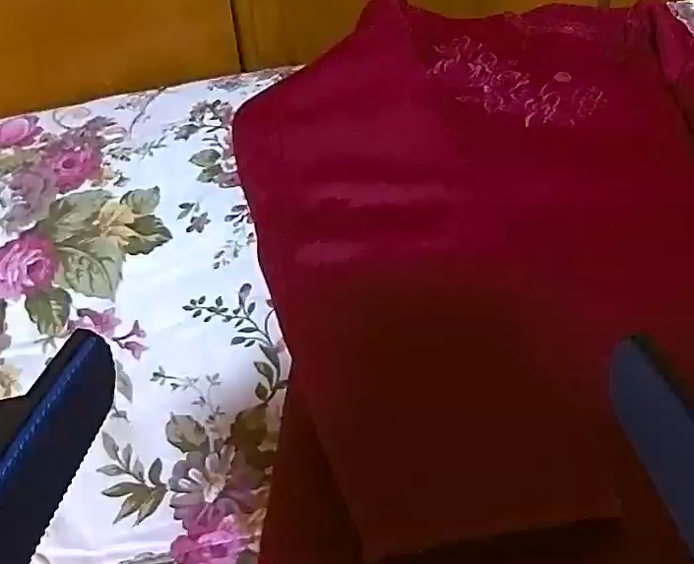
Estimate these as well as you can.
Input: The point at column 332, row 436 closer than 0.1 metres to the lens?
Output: No.
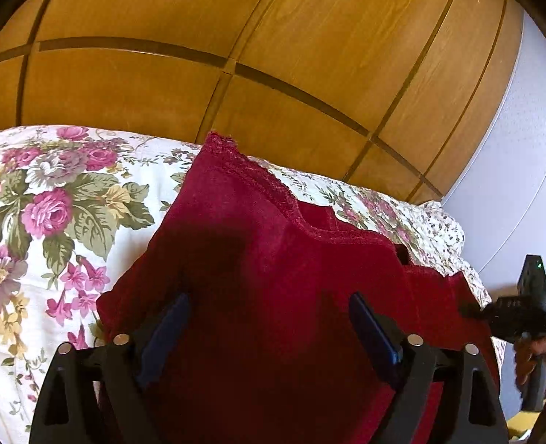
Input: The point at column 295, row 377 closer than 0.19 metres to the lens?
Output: Yes.
